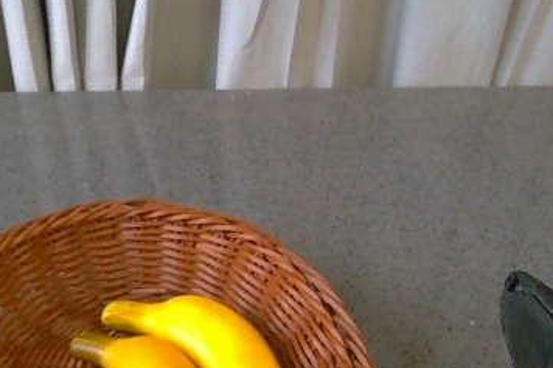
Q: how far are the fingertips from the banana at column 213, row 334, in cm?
~23.0 cm.
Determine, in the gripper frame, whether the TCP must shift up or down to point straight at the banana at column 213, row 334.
Down.
